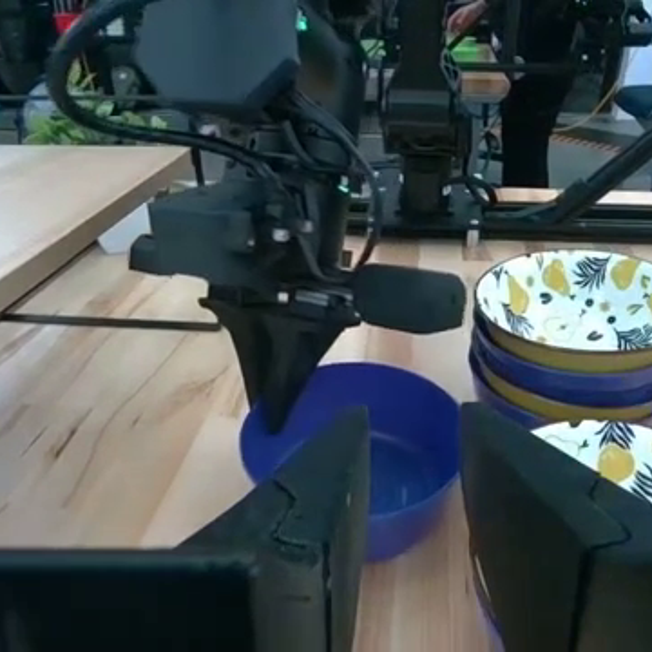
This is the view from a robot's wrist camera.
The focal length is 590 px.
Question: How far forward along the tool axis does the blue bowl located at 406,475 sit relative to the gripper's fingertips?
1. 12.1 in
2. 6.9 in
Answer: 2.

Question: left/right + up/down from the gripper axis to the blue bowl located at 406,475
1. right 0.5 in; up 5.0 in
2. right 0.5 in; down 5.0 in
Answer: 2.

